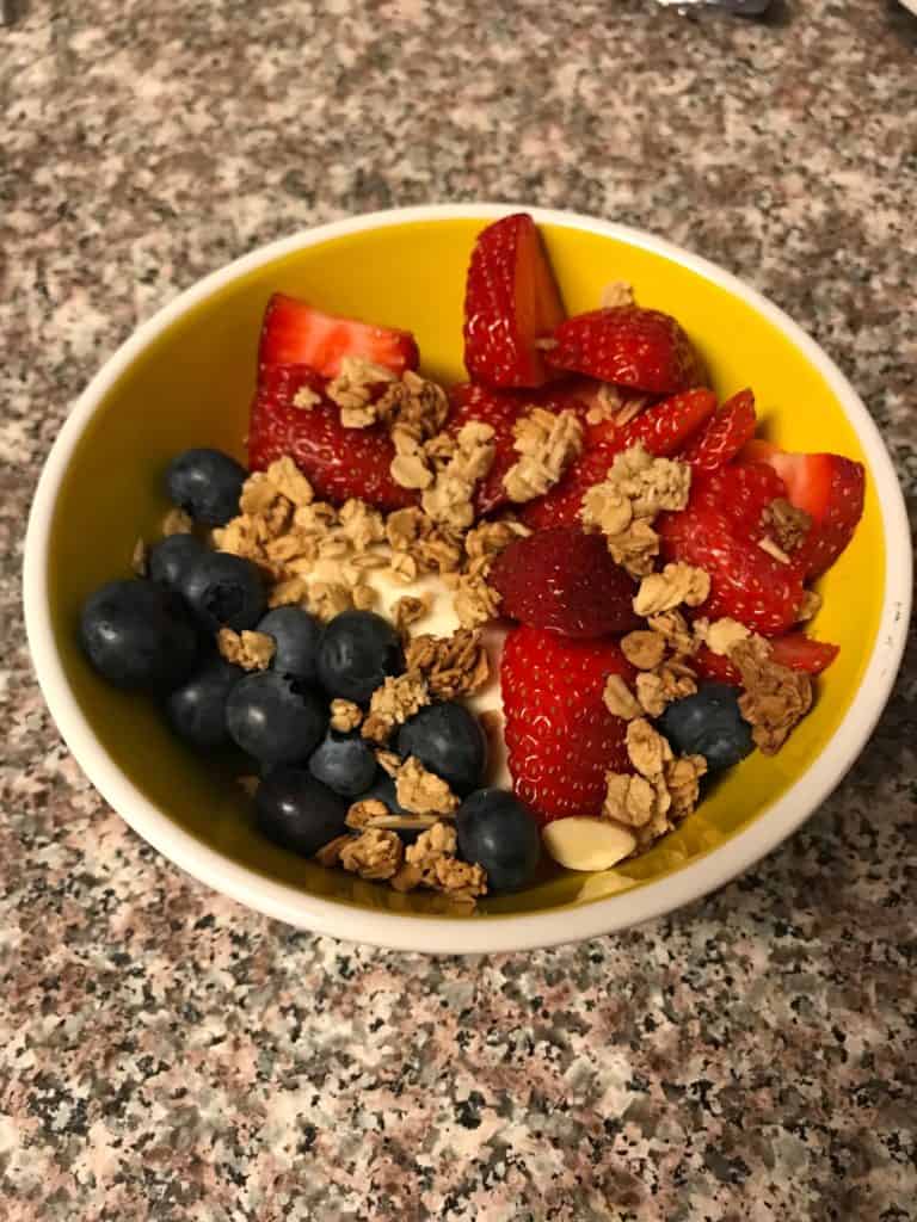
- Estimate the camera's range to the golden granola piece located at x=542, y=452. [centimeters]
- 30.6 centimeters
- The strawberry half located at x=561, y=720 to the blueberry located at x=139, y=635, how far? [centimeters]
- 6.8 centimeters
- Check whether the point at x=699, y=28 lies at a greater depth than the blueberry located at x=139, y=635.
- yes
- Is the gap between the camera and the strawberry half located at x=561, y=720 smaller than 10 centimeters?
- no
